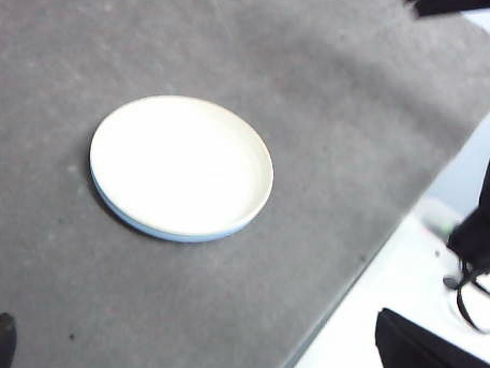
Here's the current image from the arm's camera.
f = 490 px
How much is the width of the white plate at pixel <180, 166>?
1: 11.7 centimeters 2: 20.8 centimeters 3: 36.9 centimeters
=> 2: 20.8 centimeters
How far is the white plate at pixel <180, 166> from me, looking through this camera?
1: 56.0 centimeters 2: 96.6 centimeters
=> 1: 56.0 centimeters
